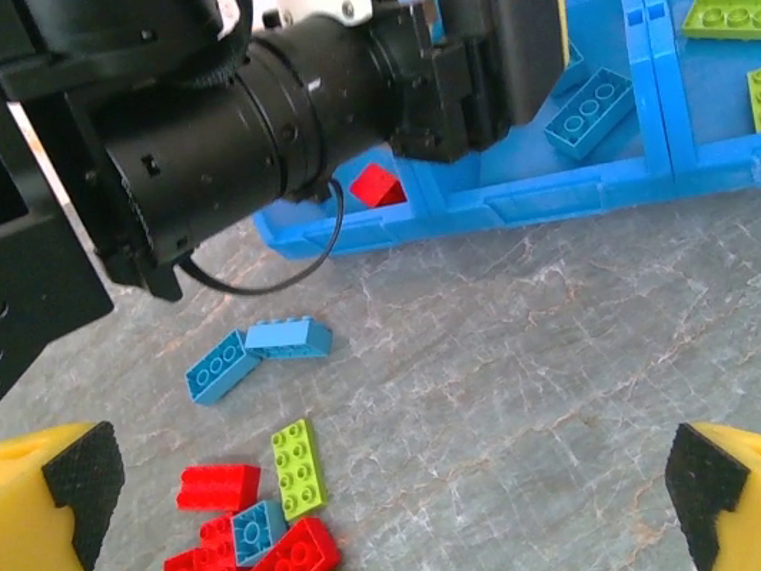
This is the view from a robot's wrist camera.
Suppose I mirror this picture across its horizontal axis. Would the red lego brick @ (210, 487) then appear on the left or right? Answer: left
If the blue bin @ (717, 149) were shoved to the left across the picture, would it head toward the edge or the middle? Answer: the middle
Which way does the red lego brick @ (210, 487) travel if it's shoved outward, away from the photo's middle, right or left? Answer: left
